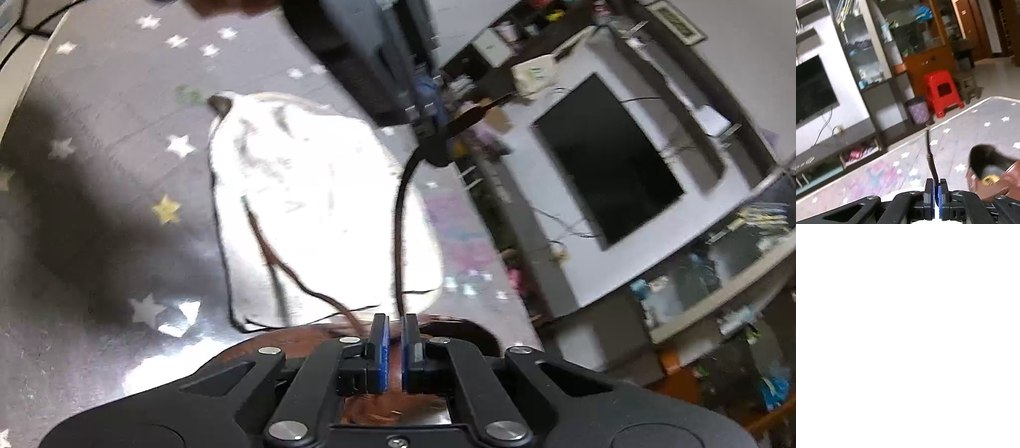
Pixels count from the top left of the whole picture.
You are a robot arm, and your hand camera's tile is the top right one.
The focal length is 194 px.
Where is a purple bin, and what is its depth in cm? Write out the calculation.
Pixel: (918, 110)
Endpoints: (913, 97), (924, 124)
Size in pixels = √((924 - 913)² + (124 - 97)²) = 29 px
Real size ≈ 33.6 cm
Distance from the camera = focal length × real size / size in pixels = 194 × 33.6 / 29 = 224.8 cm
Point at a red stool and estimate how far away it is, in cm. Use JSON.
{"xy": [941, 93], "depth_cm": 227.0}
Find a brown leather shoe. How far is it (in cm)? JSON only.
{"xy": [1014, 181], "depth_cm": 23.3}
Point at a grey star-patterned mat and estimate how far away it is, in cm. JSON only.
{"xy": [1001, 122], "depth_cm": 54.1}
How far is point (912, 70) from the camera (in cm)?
225.6
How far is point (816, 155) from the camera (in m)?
1.750
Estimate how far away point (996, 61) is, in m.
4.212
